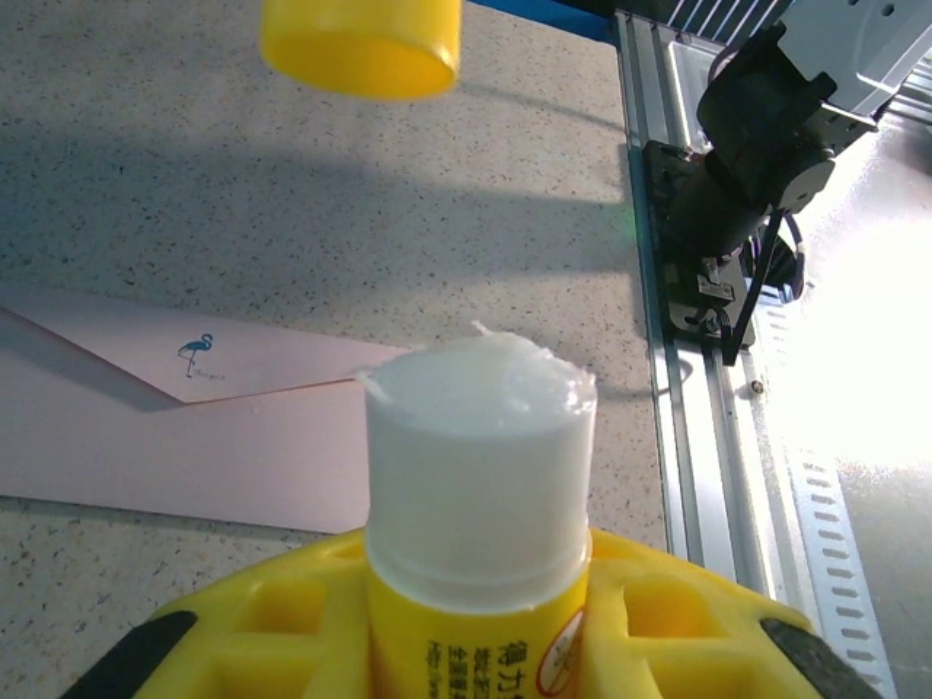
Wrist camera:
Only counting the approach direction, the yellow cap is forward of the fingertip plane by 1 cm.
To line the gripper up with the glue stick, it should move 0 cm to the right and 4 cm up.
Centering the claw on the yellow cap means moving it 1 cm to the left and 7 cm up.
